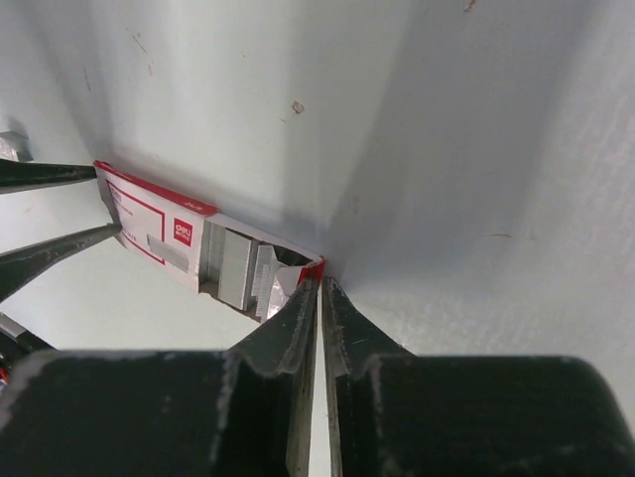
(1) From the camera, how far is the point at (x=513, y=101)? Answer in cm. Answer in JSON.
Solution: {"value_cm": 9.6}
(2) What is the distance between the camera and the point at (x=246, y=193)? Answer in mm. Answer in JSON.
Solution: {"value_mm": 148}
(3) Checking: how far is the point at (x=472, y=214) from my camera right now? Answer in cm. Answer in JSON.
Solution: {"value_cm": 11.2}
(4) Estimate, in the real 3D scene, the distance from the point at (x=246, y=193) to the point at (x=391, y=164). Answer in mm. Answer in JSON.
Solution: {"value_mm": 58}
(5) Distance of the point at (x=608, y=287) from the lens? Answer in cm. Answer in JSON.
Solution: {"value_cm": 10.3}
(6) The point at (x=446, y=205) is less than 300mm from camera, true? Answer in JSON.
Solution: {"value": true}
